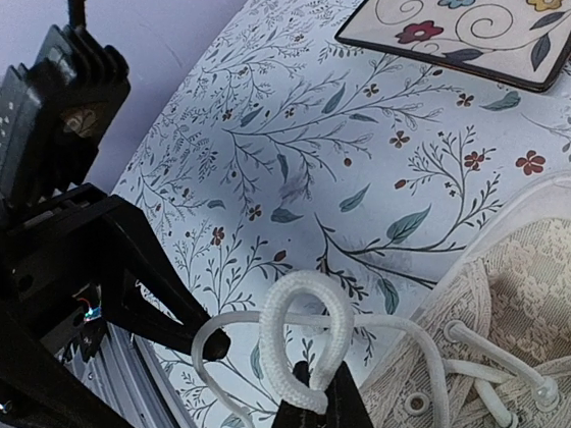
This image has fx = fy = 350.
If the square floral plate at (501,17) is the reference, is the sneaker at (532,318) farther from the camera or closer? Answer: Closer
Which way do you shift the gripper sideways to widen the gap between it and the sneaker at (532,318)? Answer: Left
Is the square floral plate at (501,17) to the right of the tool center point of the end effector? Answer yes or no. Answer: Yes
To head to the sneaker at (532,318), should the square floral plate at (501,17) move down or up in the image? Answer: Down
